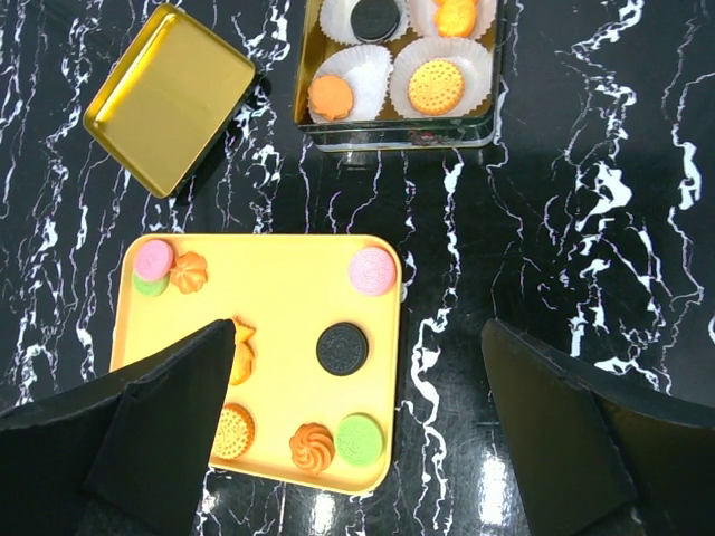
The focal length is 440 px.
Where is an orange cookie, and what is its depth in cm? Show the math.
Position in the image: (436, 89)
Edge pixels: (415, 108), (456, 67)
Apparent size = sqrt((456 - 415)**2 + (108 - 67)**2) = 58 px
True size ~ 4.9 cm
Depth = focal length * true size / apparent size = 440 * 4.9 / 58 = 37.2 cm
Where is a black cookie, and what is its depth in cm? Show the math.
Position in the image: (341, 343)
Edge pixels: (318, 361), (365, 337)
Apparent size = sqrt((365 - 318)**2 + (361 - 337)**2) = 53 px
True size ~ 4.7 cm
Depth = focal length * true size / apparent size = 440 * 4.7 / 53 = 39.0 cm
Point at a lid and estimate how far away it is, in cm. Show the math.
Position in the image: (170, 95)
Edge pixels: (122, 164), (214, 33)
Apparent size = sqrt((214 - 122)**2 + (164 - 33)**2) = 160 px
True size ~ 18.0 cm
Depth = focal length * true size / apparent size = 440 * 18.0 / 160 = 49.5 cm
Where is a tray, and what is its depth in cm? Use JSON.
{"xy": [286, 285], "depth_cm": 41.7}
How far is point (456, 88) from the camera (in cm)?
37.3
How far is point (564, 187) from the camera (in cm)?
35.4
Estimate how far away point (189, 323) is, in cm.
44.7
